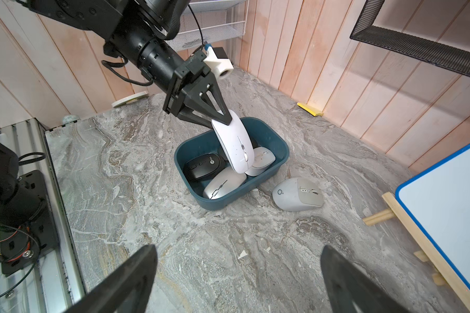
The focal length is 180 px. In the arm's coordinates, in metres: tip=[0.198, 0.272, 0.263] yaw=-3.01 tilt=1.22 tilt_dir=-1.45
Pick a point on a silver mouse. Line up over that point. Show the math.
Silver mouse: pixel (223, 184)
Where the gripper would land: (231, 305)
Offset right in the picture ≈ -0.025 m
Offset up in the picture ≈ 0.191 m
Picture right, in the arm's axes = (cos(yaw), sin(yaw)) = (cos(-3.01), sin(-3.01)) = (-0.991, -0.131)
Picture up, in the arm's axes = (-sin(yaw), cos(yaw)) = (0.131, -0.991)
Move = offset right × picture right + offset up × picture up = -0.025 × (-0.991, -0.131) + 0.191 × (0.131, -0.991) = (0.050, -0.186) m
Goal = tip + move = (0.198, 0.272) + (0.050, -0.186) = (0.248, 0.086) m
Length of the move = √(0.050² + (-0.186)²) = 0.193 m
Already lined up (within 0.02 m)? 0.193 ≥ 0.02, so no
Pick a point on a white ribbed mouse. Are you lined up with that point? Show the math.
White ribbed mouse: pixel (263, 159)
Where the gripper would land: (231, 305)
Offset right in the picture ≈ 0.066 m
Offset up in the picture ≈ 0.260 m
Picture right, in the arm's axes = (cos(yaw), sin(yaw)) = (cos(-3.01), sin(-3.01)) = (-0.991, -0.131)
Picture up, in the arm's axes = (-sin(yaw), cos(yaw)) = (0.131, -0.991)
Move = offset right × picture right + offset up × picture up = 0.066 × (-0.991, -0.131) + 0.260 × (0.131, -0.991) = (-0.031, -0.266) m
Goal = tip + move = (0.198, 0.272) + (-0.031, -0.266) = (0.167, 0.006) m
Length of the move = √((-0.031)² + (-0.266)²) = 0.268 m
Lined up (within 0.02 m)? 0.268 ≥ 0.02, so no
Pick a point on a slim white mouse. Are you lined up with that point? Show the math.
Slim white mouse: pixel (236, 146)
Where the gripper would land: (231, 305)
Offset right in the picture ≈ -0.001 m
Offset up in the picture ≈ 0.189 m
Picture right, in the arm's axes = (cos(yaw), sin(yaw)) = (cos(-3.01), sin(-3.01)) = (-0.991, -0.131)
Picture up, in the arm's axes = (-sin(yaw), cos(yaw)) = (0.131, -0.991)
Move = offset right × picture right + offset up × picture up = -0.001 × (-0.991, -0.131) + 0.189 × (0.131, -0.991) = (0.026, -0.187) m
Goal = tip + move = (0.198, 0.272) + (0.026, -0.187) = (0.224, 0.085) m
Length of the move = √(0.026² + (-0.187)²) = 0.189 m
Lined up (within 0.02 m)? 0.189 ≥ 0.02, so no
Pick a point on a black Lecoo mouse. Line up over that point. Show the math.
Black Lecoo mouse: pixel (202, 166)
Where the gripper would land: (231, 305)
Offset right in the picture ≈ -0.079 m
Offset up in the picture ≈ 0.233 m
Picture right, in the arm's axes = (cos(yaw), sin(yaw)) = (cos(-3.01), sin(-3.01)) = (-0.991, -0.131)
Picture up, in the arm's axes = (-sin(yaw), cos(yaw)) = (0.131, -0.991)
Move = offset right × picture right + offset up × picture up = -0.079 × (-0.991, -0.131) + 0.233 × (0.131, -0.991) = (0.109, -0.221) m
Goal = tip + move = (0.198, 0.272) + (0.109, -0.221) = (0.307, 0.051) m
Length of the move = √(0.109² + (-0.221)²) = 0.246 m
Already lined up (within 0.02 m)? 0.246 ≥ 0.02, so no
